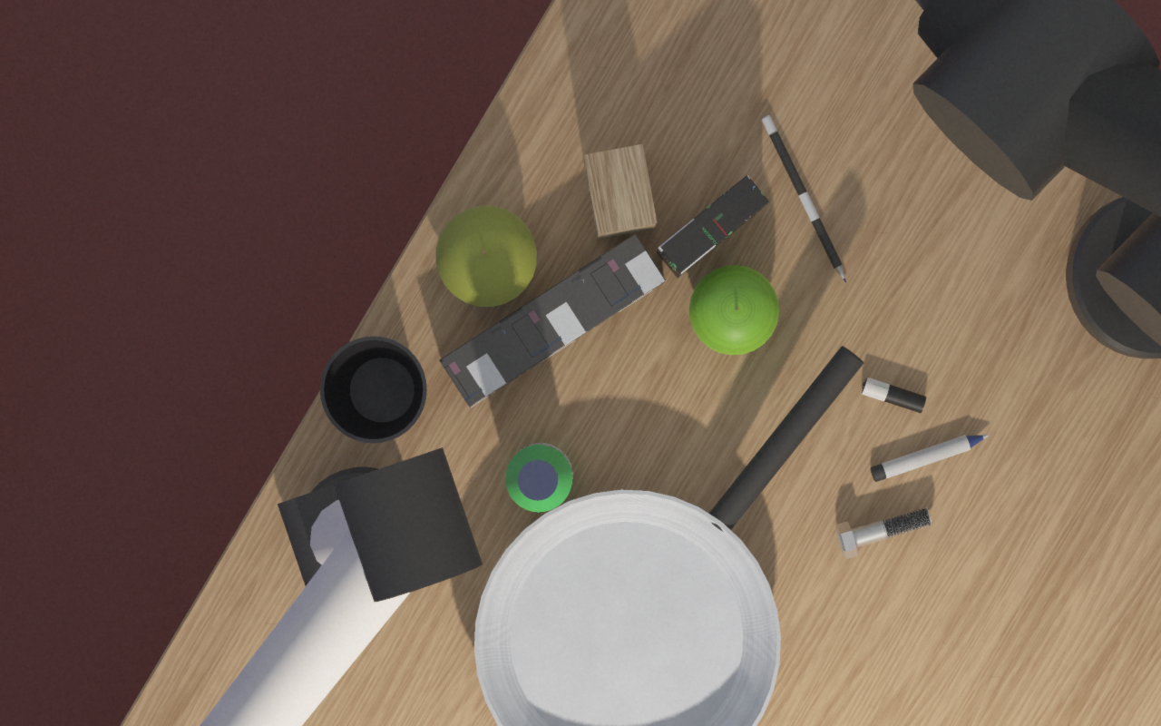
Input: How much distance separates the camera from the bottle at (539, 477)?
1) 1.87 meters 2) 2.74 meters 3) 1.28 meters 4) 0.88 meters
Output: 1
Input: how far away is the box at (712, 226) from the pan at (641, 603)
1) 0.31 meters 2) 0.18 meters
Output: 1
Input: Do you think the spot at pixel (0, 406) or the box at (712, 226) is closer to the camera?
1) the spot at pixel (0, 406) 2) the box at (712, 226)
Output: 2
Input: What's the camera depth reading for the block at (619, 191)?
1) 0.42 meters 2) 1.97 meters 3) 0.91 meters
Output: 2
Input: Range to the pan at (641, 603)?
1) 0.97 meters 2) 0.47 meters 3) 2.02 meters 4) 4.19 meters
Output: 3
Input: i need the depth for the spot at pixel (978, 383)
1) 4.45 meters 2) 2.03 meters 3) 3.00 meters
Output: 2
